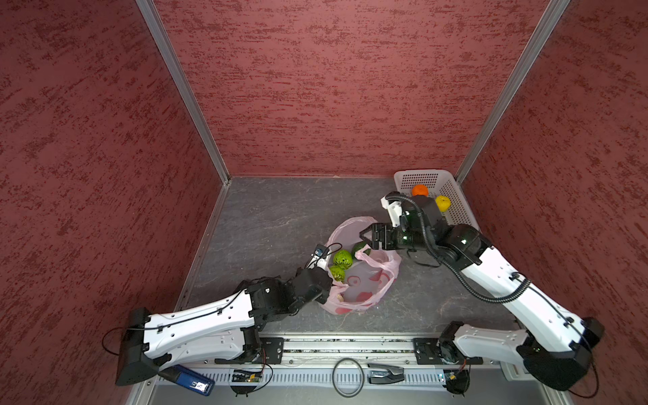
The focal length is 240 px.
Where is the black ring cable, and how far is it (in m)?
(349, 358), 0.747 m
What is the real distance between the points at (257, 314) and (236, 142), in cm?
85.5
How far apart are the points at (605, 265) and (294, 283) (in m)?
0.762
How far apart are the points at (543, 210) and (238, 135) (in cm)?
118.3
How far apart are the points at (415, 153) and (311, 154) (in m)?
0.499
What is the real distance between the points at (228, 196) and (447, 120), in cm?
103.3
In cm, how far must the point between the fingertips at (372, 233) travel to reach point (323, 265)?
16.7
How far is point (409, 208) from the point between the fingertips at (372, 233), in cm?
20.9
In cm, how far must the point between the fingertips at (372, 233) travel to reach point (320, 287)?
24.3
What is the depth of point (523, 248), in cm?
85.7
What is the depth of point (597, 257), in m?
0.622
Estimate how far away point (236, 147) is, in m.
1.136
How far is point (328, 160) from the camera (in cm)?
119.3
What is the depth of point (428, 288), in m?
0.889
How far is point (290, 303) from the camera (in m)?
0.524
